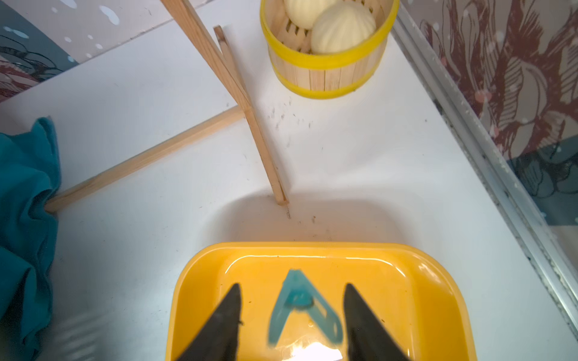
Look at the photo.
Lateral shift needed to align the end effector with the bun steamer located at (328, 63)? 4.1 cm right
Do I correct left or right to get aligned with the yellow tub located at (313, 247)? Right
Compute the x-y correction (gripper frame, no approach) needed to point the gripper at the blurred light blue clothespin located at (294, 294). 0.4 cm right; 12.3 cm down
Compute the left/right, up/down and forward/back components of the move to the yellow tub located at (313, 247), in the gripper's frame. 1.9 cm right; 4.3 cm down; 7.3 cm forward
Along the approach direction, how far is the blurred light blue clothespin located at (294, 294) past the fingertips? 8.7 cm
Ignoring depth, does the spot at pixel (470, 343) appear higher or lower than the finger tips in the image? Lower
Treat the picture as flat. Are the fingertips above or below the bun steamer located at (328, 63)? Below
